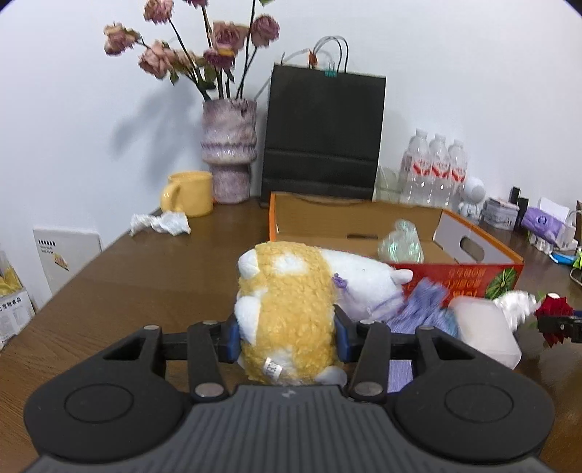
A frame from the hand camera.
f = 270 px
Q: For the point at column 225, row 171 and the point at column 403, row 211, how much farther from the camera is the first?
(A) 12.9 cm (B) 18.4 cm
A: A
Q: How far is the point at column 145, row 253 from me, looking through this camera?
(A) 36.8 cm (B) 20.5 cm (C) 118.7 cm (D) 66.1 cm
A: A
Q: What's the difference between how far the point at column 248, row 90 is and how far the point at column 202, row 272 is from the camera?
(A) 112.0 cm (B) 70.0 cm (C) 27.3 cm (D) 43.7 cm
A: C
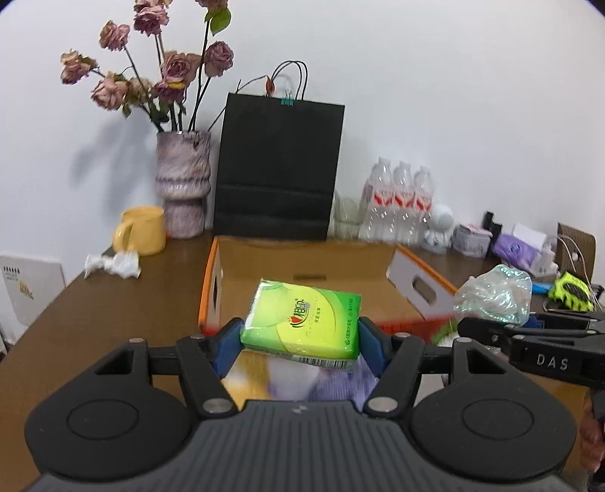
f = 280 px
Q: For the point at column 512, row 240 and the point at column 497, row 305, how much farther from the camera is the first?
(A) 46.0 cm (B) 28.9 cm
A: A
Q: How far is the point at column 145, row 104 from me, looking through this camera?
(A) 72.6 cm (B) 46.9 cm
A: B
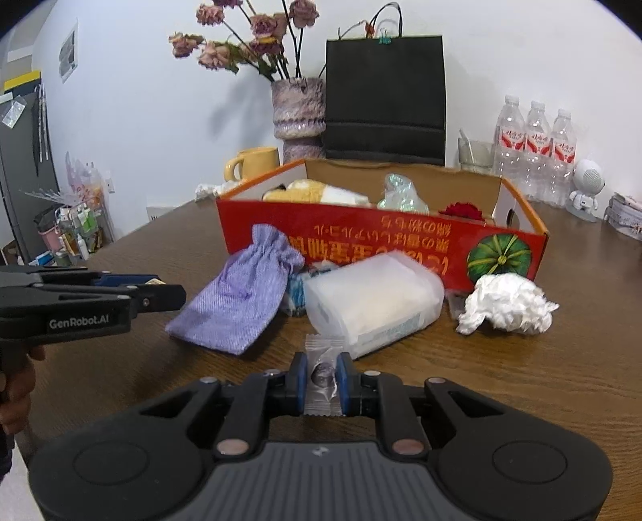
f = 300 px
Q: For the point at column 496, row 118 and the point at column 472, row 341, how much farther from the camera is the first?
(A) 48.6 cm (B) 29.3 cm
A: B
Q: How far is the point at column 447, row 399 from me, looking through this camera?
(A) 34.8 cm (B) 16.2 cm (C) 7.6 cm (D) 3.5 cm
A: C
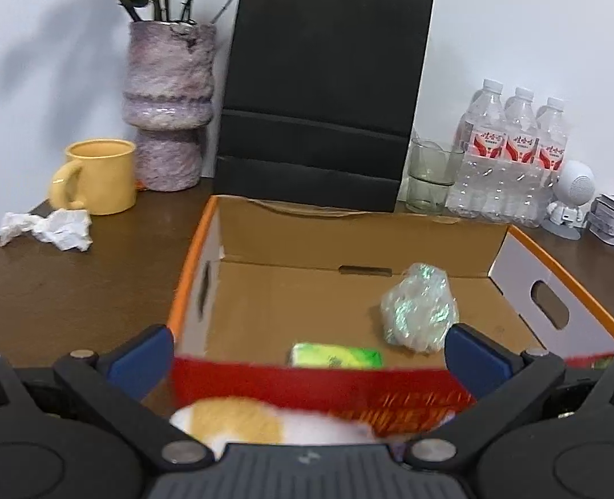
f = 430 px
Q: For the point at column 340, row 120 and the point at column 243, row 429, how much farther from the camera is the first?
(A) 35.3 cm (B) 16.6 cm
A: A
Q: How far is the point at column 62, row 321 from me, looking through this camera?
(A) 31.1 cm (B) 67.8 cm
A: A
